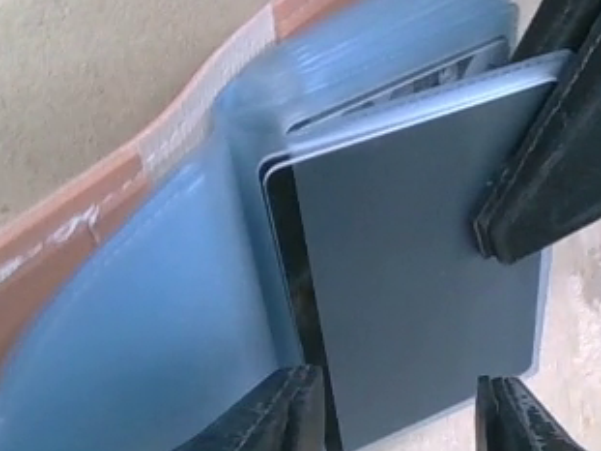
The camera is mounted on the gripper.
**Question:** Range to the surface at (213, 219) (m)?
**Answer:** 0.137

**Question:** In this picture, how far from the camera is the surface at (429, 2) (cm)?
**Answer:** 15.3

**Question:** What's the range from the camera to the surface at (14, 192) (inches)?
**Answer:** 6.7

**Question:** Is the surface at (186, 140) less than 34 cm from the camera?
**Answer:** yes

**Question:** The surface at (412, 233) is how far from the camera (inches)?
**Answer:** 5.9

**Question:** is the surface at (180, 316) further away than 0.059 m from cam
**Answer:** yes

